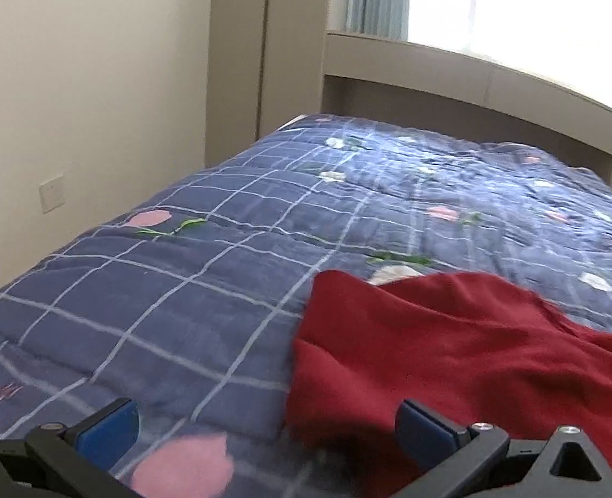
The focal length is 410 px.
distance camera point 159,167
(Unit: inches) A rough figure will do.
62 in
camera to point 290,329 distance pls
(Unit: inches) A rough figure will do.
10 in
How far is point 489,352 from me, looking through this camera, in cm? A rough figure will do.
23 cm
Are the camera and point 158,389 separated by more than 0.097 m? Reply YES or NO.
YES
